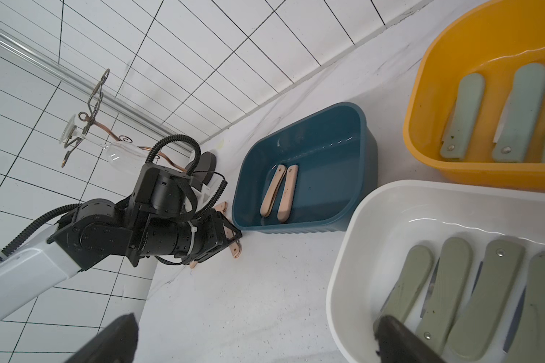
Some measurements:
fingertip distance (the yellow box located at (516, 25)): 0.346 metres.
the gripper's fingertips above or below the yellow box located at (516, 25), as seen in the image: Below.
